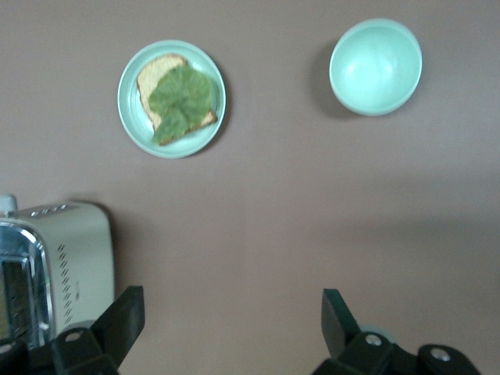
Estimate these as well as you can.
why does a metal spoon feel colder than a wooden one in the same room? Metal conducts heat away from your hand faster than wood does.
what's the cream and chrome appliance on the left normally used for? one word Toasting
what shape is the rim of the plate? The plate's rim is round.
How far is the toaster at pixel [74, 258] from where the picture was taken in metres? 0.490 m.
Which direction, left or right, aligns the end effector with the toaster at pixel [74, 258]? Looks like left.
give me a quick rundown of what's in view A plate with a slice of bread topped with green leaves sits on a plain greyish-brown surface, with an empty mint-green bowl to its right. A cream and chrome toaster is partly visible at the left edge. Two black gripper fingers show at the bottom.
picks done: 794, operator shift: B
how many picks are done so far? 794 picks
